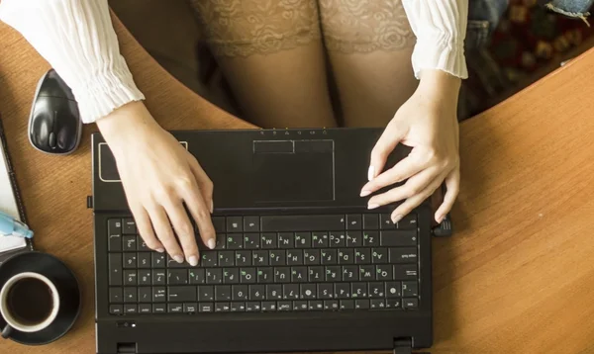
depth reading for the laptop keyboard at column 270, row 267 (centimetres) ... 105.2
depth reading for the black computer mouse at column 54, row 117 (centimetres) ... 106.8
depth reading for the touchpad at column 293, row 171 (centimetres) ... 106.2
depth reading for the keyboard key at column 302, row 222 (centimetres) ... 105.4
depth reading for the surface at column 82, row 172 (centimetres) ... 109.1
depth reading for the surface at column 82, row 103 (centimetres) ... 104.1
